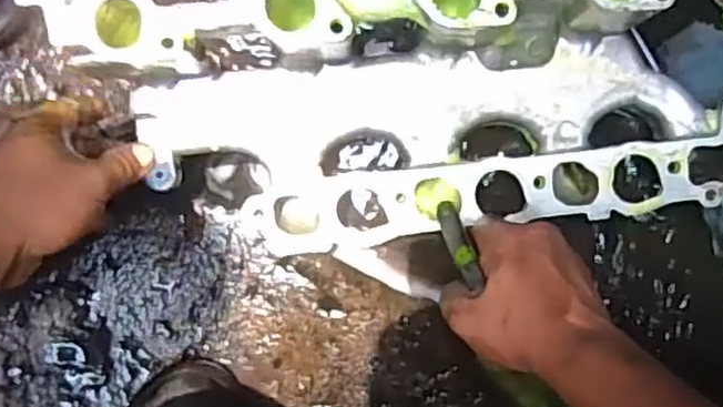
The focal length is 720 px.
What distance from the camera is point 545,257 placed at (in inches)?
17.09

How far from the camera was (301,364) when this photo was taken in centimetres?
59.8

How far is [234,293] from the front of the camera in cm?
59.8

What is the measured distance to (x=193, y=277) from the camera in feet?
1.964

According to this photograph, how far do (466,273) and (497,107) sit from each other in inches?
5.38

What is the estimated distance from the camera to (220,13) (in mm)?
454

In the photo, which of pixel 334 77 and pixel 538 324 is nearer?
pixel 538 324

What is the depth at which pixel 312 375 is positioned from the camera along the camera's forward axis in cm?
59.9

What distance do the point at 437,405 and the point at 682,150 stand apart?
28.2 centimetres

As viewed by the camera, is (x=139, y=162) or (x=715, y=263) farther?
(x=715, y=263)

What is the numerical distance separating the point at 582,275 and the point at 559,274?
0.022m

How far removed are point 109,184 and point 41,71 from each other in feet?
0.668

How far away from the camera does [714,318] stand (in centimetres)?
57.4

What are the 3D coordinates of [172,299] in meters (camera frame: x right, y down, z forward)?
(-0.156, 0.080, 0.599)

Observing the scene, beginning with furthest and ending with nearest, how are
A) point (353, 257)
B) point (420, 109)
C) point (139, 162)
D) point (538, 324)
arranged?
1. point (353, 257)
2. point (420, 109)
3. point (139, 162)
4. point (538, 324)

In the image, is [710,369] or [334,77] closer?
[334,77]

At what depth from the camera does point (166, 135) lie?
0.530 metres

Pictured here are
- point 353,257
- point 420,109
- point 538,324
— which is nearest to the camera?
point 538,324

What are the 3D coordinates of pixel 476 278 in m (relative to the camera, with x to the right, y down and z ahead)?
(0.073, 0.048, 0.450)

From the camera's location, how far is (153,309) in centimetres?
60.0

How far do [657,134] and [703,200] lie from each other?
63 mm

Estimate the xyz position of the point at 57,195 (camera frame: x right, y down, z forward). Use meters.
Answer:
(-0.170, -0.004, 0.413)

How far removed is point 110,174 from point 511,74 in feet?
0.929
